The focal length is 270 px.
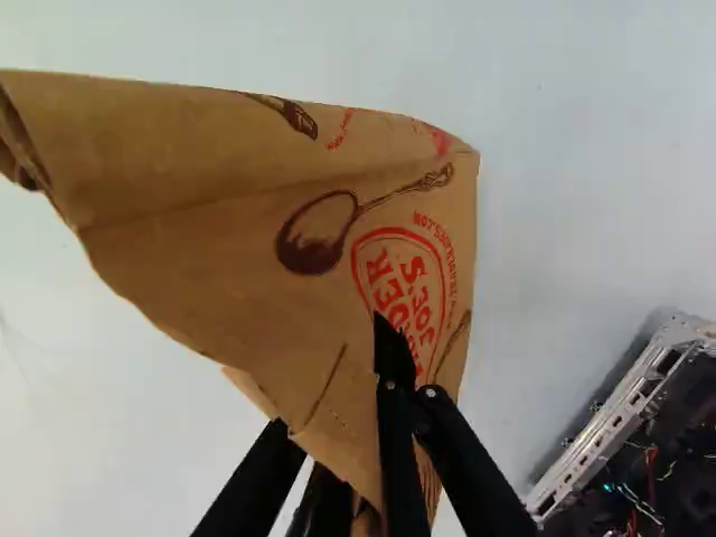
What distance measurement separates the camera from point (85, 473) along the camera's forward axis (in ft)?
2.543

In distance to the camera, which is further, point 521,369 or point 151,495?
point 151,495

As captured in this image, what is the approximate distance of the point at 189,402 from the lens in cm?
64.9

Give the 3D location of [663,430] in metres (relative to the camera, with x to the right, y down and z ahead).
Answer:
(0.484, 0.248, 0.415)

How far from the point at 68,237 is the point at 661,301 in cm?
118.0

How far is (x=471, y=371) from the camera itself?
550 millimetres

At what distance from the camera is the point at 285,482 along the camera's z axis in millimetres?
101

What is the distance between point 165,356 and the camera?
616 millimetres

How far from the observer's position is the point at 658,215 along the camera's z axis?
0.430 meters

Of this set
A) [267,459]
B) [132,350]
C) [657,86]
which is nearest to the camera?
[267,459]

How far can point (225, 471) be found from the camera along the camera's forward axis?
0.706 meters

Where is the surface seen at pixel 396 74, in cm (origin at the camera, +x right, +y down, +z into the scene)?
(4.5, -32.5, 42.1)

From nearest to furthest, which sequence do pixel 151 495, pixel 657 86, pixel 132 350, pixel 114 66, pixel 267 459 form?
pixel 267 459 → pixel 657 86 → pixel 114 66 → pixel 132 350 → pixel 151 495

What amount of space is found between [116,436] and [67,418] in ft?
0.522

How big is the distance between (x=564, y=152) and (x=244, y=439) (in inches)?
35.70

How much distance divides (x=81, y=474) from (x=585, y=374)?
55.67 inches

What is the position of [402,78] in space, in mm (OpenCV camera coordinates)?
(54, -318, 422)

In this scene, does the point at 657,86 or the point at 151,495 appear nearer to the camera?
the point at 657,86

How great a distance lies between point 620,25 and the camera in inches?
14.55

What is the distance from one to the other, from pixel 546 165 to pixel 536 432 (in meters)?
0.542

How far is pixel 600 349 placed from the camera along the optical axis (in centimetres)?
50.6

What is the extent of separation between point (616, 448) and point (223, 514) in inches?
26.03

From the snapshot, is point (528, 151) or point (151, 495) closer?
point (528, 151)
